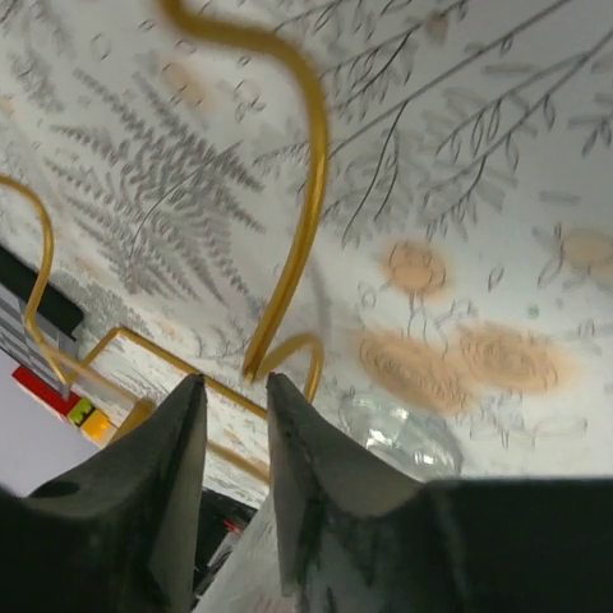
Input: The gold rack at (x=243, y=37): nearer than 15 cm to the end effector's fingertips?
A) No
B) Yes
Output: B
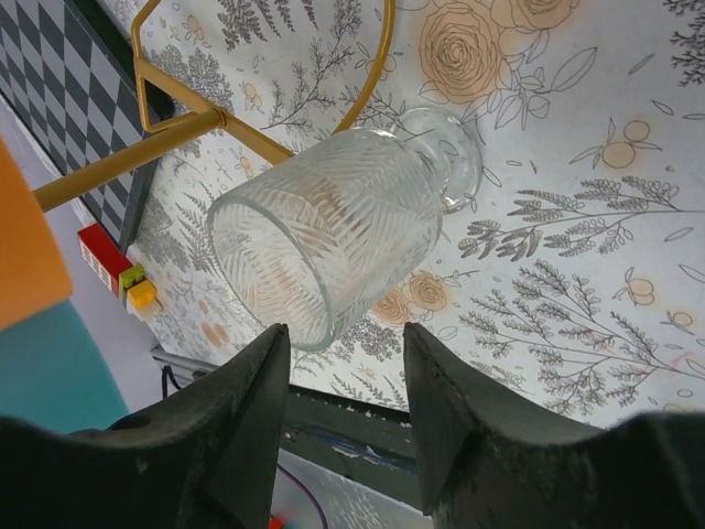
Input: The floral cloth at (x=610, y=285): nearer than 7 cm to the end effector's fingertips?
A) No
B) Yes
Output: A
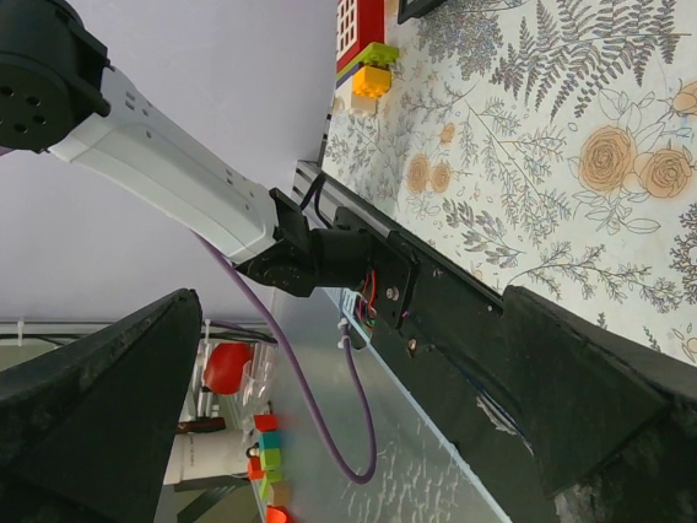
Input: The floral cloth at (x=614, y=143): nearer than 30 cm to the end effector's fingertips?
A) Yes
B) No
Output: A
